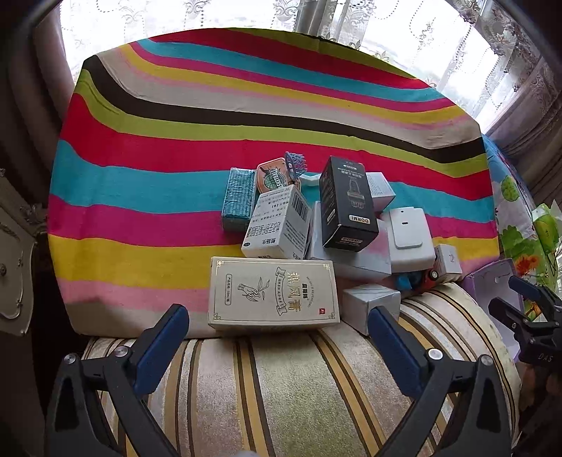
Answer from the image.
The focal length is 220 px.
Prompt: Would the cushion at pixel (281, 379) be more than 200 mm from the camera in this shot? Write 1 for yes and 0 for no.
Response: 0

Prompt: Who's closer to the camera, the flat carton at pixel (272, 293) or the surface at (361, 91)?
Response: The flat carton at pixel (272, 293) is closer to the camera.

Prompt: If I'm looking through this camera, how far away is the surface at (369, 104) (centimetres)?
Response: Maybe 44.7 cm.

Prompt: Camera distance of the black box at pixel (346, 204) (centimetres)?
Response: 17.0 cm, roughly.

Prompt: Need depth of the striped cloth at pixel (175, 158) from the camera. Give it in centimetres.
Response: 25.6 cm from the camera.

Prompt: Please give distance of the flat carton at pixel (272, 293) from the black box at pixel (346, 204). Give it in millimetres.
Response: approx 93 mm

